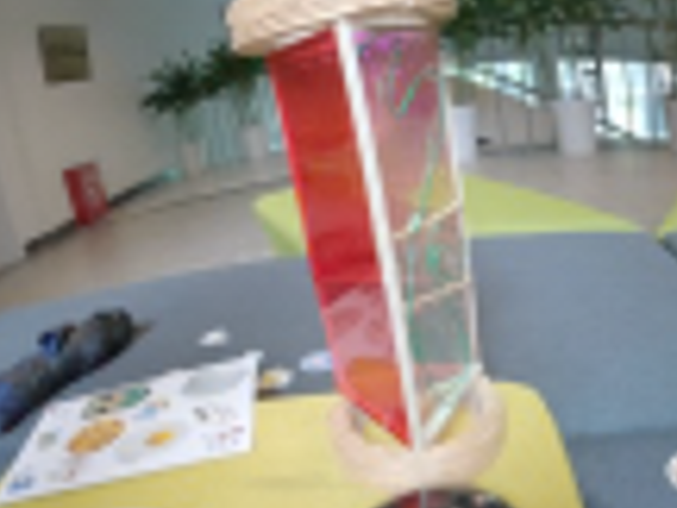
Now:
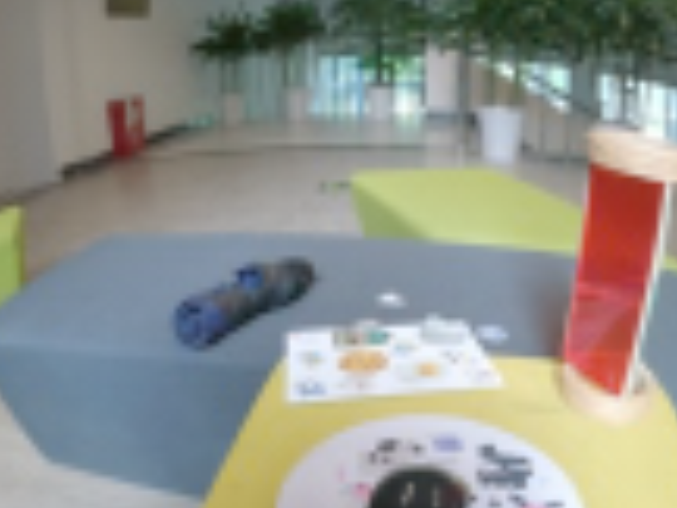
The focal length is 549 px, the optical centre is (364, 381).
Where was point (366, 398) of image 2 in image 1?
[65, 491]
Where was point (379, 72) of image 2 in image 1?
hidden
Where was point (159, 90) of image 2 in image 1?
[116, 151]
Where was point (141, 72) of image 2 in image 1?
[93, 135]
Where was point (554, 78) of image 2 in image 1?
[504, 67]
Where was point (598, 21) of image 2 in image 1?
out of view
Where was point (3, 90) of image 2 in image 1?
out of view
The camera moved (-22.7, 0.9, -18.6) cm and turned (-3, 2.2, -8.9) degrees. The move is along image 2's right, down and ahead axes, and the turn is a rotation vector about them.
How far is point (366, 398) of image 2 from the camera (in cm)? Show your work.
Same point in image 1: (65, 491)
Lens distortion: too large to triangulate
Depth by eye ≈ 51.5 cm
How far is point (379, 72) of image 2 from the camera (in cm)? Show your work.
Same point in image 1: hidden, so can't triangulate
Depth by eye ≈ 532.1 cm
